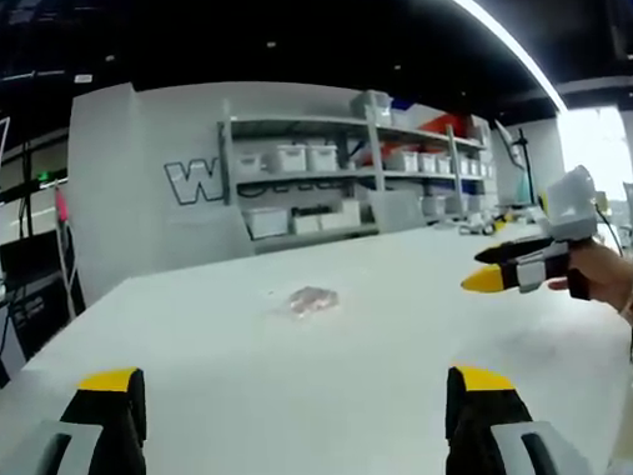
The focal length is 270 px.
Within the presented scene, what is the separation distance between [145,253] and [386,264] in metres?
2.264

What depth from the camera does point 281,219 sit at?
225.0 cm

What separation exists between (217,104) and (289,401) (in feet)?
9.242

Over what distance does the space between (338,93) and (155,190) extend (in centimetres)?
233.4

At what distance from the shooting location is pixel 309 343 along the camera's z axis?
32.6 centimetres

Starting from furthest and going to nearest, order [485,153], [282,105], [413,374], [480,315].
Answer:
1. [485,153]
2. [282,105]
3. [480,315]
4. [413,374]

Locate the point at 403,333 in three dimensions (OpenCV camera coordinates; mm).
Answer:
(117, 124, 319)

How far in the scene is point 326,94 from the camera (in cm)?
280.8

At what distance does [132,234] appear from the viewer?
2.060 meters

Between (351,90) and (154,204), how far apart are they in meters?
2.617

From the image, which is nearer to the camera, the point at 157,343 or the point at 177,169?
the point at 157,343

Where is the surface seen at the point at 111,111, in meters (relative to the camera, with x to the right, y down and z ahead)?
(-2.092, -1.384, 1.912)

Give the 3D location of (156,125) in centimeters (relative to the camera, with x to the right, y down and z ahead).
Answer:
(-156.2, -115.8, 212.1)

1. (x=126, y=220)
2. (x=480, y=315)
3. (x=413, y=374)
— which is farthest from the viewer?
(x=126, y=220)

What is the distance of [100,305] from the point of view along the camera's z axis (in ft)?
1.798

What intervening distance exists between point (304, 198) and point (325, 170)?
42.7 cm

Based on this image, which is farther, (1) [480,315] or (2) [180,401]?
(1) [480,315]

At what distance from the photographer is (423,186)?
9.697 ft

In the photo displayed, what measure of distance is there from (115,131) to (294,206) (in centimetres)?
204.0

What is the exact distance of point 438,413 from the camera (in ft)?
0.537

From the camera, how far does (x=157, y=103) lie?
2108 millimetres

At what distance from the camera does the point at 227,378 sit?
0.249m
